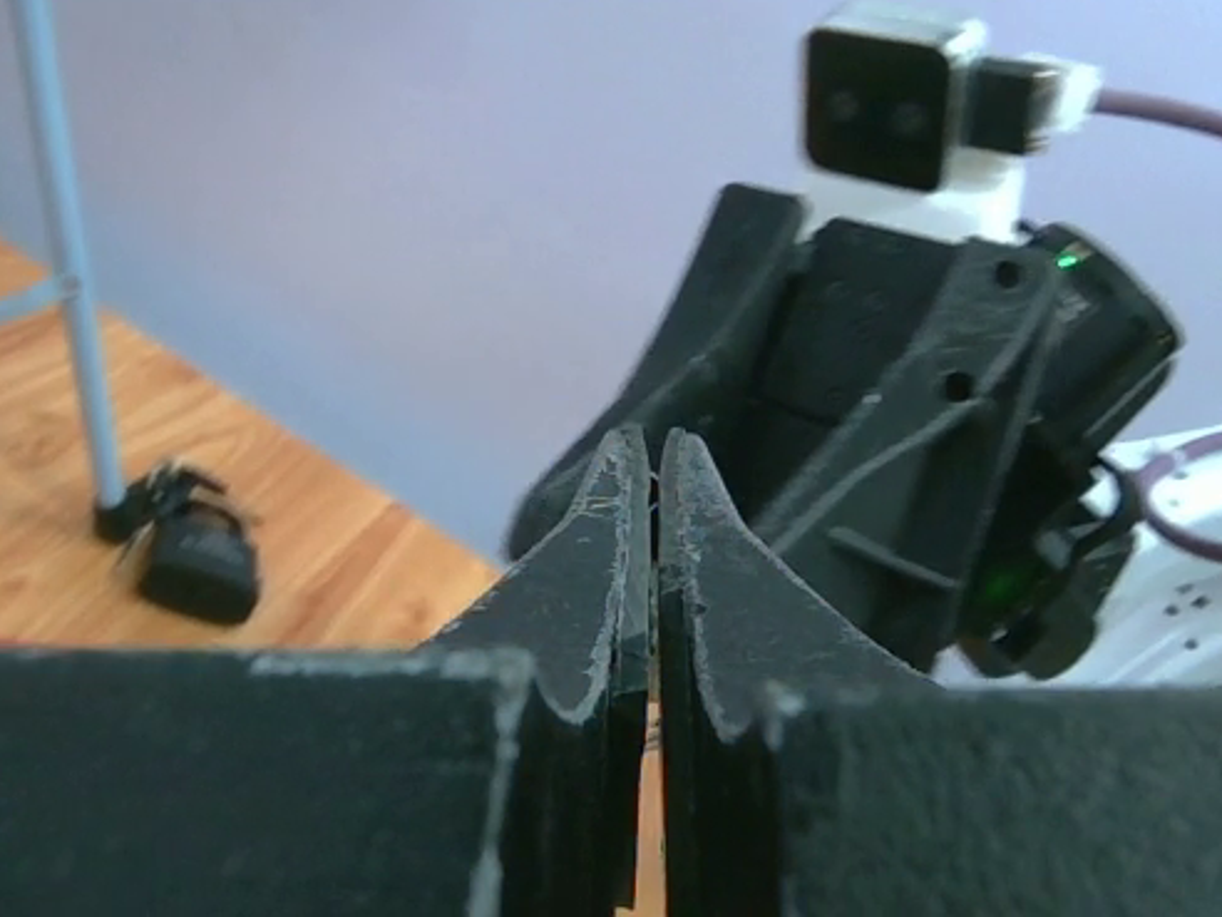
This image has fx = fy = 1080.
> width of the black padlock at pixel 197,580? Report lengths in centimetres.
5.6 cm
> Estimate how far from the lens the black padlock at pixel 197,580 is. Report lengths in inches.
21.0 in
